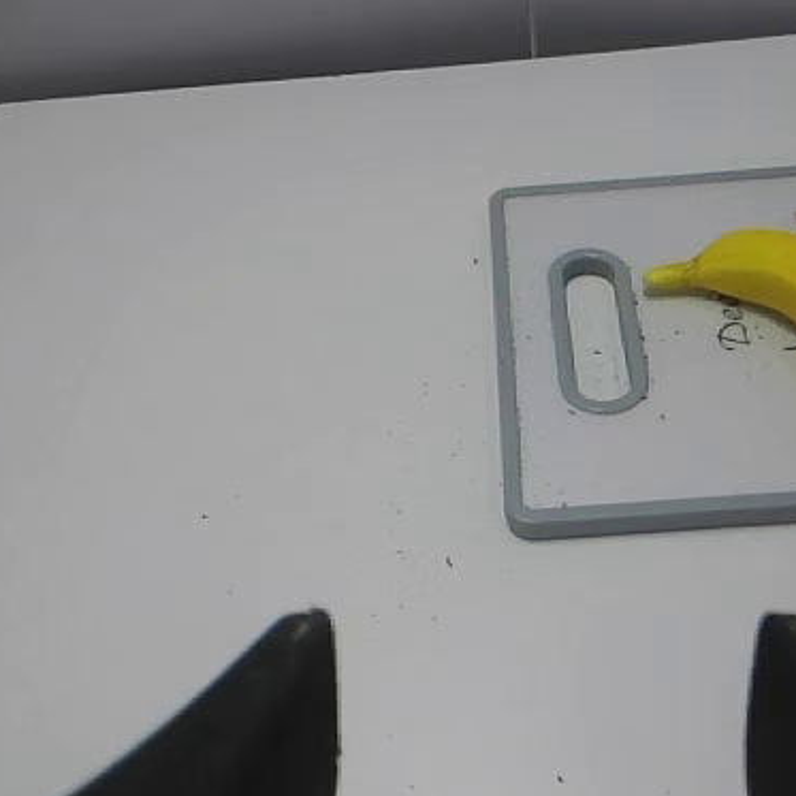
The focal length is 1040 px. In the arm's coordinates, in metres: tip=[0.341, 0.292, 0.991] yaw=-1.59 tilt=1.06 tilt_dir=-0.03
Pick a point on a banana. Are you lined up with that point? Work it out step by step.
Banana: pixel (794, 274)
Going straight down, the gripper lands: below the image
Gap right in the image: about 0.121 m
Gap up in the image: about 0.302 m
Image right, in the arm's axes = (cos(yaw), sin(yaw)) = (cos(-1.59), sin(-1.59)) = (-0.019, -1.000)
Image up, in the arm's axes = (-sin(yaw), cos(yaw)) = (1.000, -0.019)
Move = gap right * image right + gap up * image up = 0.121 * (-0.019, -1.000) + 0.302 * (1.000, -0.019) = (0.300, -0.127) m
New position = tip + move = (0.341, 0.292) + (0.300, -0.127) = (0.641, 0.165) m
Length of the move = sqrt(0.300^2 + (-0.127)^2) = 0.326 m
Lined up (within 0.02 m)? 0.326 >= 0.02, so no
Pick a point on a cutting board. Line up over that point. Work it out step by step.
Cutting board: pixel (656, 412)
Going straight down, the gripper lands: below the image
Gap right in the image: about 0.058 m
Gap up in the image: about 0.245 m
Image right, in the arm's axes = (cos(yaw), sin(yaw)) = (cos(-1.59), sin(-1.59)) = (-0.019, -1.000)
Image up, in the arm's axes = (-sin(yaw), cos(yaw)) = (1.000, -0.019)
Move = gap right * image right + gap up * image up = 0.058 * (-0.019, -1.000) + 0.245 * (1.000, -0.019) = (0.244, -0.063) m
New position = tip + move = (0.341, 0.292) + (0.244, -0.063) = (0.585, 0.229) m
Length of the move = sqrt(0.244^2 + (-0.063)^2) = 0.252 m
Lined up to begin with (within 0.02 m)? 0.252 >= 0.02, so no
